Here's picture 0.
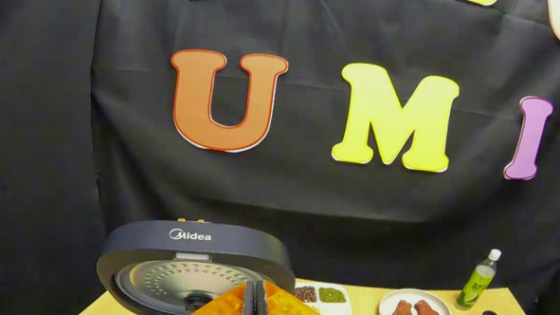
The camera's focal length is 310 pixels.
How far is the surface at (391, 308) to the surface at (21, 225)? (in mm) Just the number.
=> 940
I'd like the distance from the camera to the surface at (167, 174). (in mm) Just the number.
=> 786
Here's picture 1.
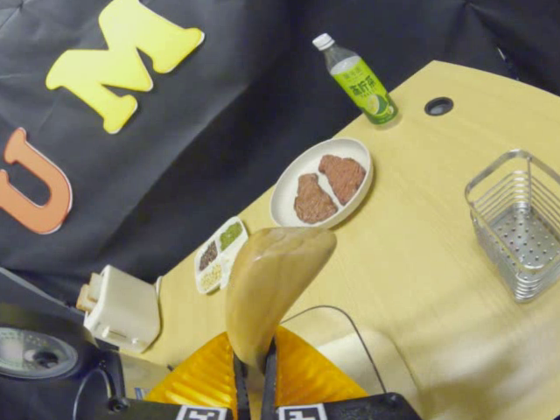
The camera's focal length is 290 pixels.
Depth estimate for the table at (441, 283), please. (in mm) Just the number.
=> 261
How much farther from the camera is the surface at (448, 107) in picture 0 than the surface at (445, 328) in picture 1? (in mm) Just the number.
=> 474
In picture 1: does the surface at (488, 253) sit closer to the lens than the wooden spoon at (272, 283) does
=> No.
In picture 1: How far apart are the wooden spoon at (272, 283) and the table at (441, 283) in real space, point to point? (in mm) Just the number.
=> 258
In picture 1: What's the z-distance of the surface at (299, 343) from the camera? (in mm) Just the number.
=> 116
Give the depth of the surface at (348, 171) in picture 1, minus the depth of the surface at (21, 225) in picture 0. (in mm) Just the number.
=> -87
